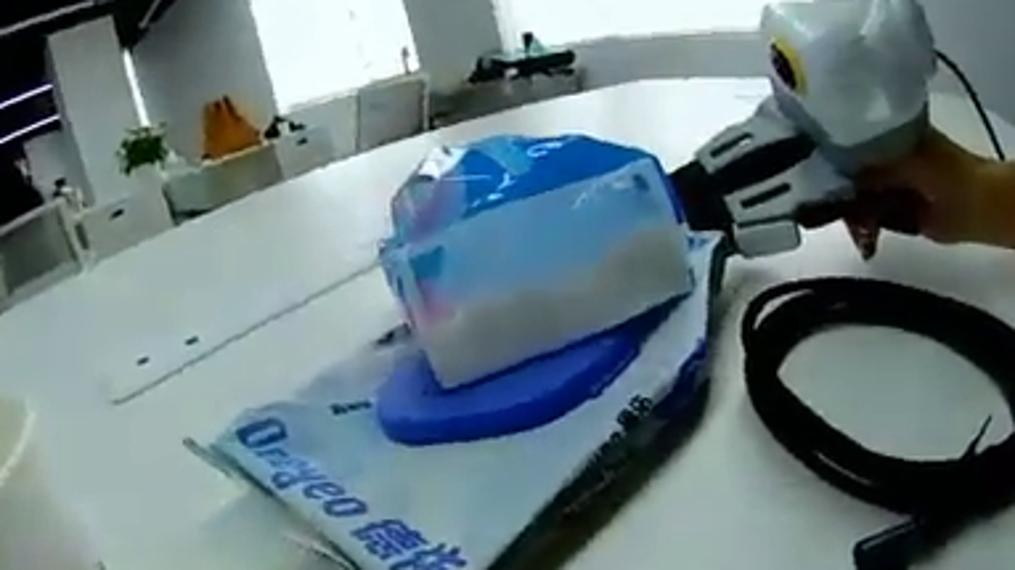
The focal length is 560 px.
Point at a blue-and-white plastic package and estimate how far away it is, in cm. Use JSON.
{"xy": [528, 242], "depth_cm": 17.7}
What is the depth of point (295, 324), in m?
0.323
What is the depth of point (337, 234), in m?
0.492
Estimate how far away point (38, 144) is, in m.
4.587
